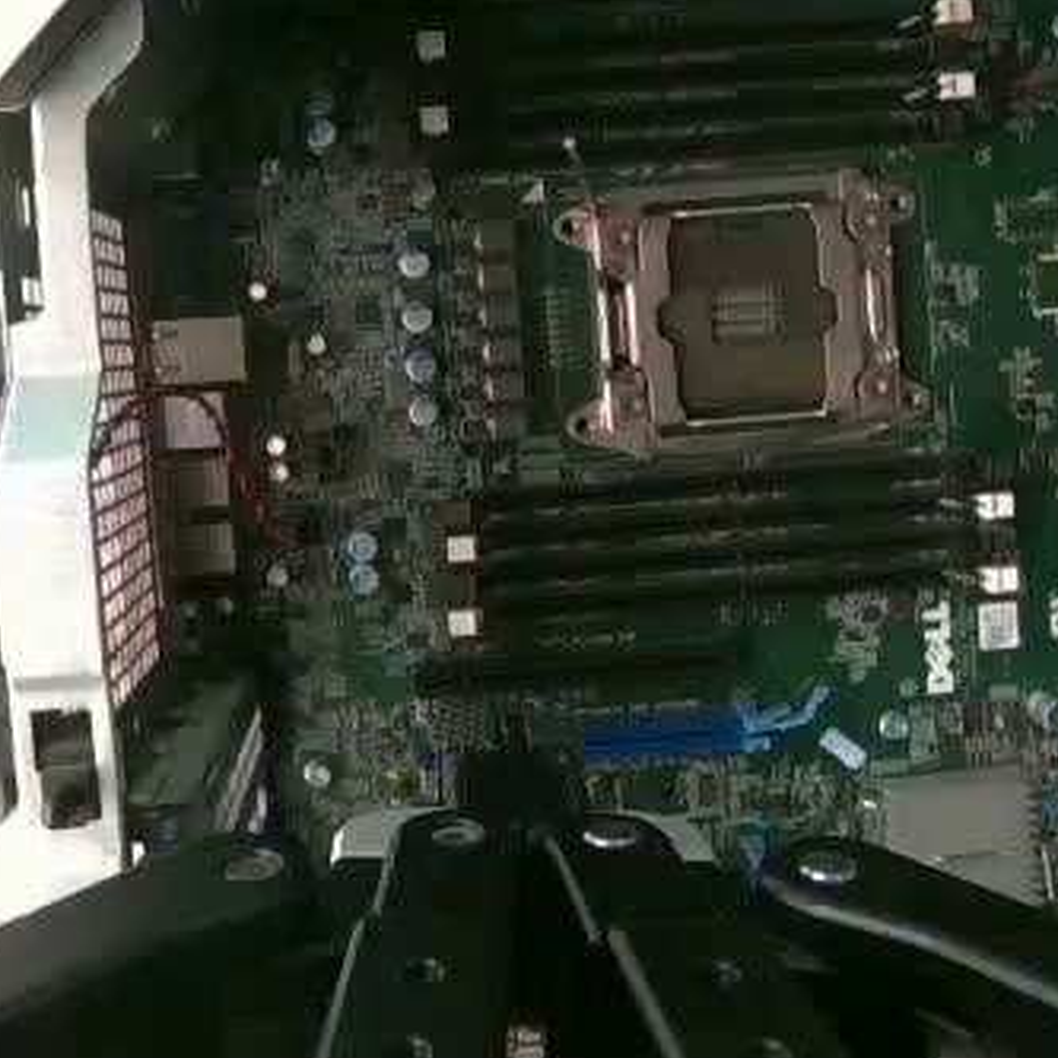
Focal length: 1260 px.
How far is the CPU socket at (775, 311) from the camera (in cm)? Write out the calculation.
Real size ≈ 8.4 cm
Opposite edges: (595, 324), (893, 304)
Size in pixels = √((893 - 595)² + (324 - 304)²) = 299 px
Distance = focal length · real size / size in pixels = 1260 · 8.4 / 299 = 35.4 cm
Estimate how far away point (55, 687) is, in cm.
20.3
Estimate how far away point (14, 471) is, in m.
0.20
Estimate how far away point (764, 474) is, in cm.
35.3
